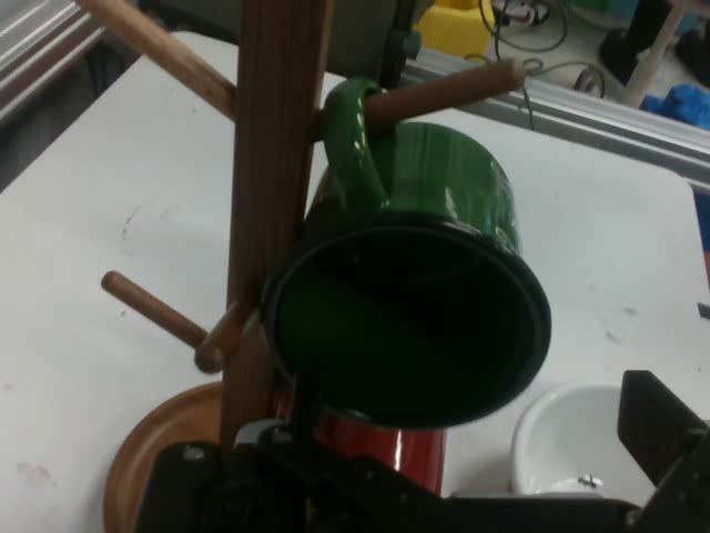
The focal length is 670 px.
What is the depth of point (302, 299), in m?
0.25
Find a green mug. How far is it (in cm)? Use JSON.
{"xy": [405, 305], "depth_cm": 27.0}
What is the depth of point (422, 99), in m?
0.20
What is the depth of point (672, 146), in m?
0.91
